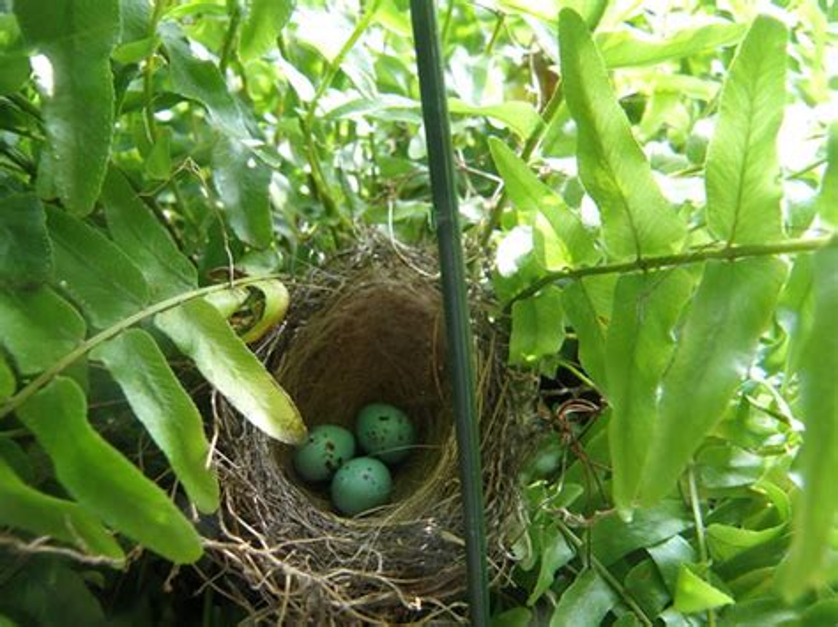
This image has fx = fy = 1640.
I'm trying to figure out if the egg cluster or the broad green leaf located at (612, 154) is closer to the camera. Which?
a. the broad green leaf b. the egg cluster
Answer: a
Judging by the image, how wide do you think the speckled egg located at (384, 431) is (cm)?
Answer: 1.7 cm
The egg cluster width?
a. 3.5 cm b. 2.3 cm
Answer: a
